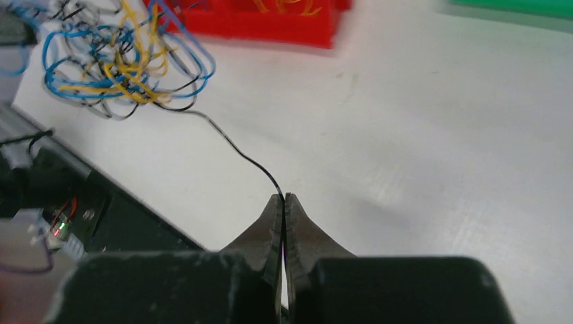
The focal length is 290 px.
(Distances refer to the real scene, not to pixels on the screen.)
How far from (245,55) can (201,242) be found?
0.227 meters

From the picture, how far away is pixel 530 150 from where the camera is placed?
22.0 centimetres

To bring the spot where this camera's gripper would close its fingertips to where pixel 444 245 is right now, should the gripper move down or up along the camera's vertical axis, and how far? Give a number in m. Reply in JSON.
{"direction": "down", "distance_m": 0.050}

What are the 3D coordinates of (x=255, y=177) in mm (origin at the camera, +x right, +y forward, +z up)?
(-32, 319, -16)

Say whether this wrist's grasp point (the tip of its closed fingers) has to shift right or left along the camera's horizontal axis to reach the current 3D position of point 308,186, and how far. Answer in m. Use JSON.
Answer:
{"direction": "right", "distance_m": 0.025}

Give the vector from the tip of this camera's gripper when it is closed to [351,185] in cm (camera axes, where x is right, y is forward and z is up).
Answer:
(6.4, 12.4, -0.4)

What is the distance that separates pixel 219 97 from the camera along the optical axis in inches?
13.81

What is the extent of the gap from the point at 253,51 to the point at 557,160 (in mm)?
301

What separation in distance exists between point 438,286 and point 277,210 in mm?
88

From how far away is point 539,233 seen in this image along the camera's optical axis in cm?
21.2

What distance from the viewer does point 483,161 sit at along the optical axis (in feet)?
0.761

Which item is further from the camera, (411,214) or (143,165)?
(143,165)

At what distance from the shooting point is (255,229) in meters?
0.096

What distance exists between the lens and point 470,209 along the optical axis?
232mm

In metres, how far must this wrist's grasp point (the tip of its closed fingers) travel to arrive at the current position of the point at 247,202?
0.177

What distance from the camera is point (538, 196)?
8.45 inches

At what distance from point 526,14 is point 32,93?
0.735m

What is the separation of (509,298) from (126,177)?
0.445 meters

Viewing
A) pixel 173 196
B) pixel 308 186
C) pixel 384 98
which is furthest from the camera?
pixel 173 196

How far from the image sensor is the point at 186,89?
37.5 cm

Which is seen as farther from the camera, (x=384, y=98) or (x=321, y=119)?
(x=321, y=119)

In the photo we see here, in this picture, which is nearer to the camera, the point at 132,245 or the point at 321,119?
the point at 321,119

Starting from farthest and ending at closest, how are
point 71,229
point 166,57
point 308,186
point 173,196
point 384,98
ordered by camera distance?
point 71,229
point 166,57
point 173,196
point 308,186
point 384,98

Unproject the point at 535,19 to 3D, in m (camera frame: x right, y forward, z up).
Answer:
(0.200, 0.228, 0.115)

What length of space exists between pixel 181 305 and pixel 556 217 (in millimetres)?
278

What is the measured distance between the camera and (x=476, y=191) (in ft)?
0.760

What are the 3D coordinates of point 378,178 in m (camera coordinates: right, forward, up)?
(0.086, 0.265, -0.014)
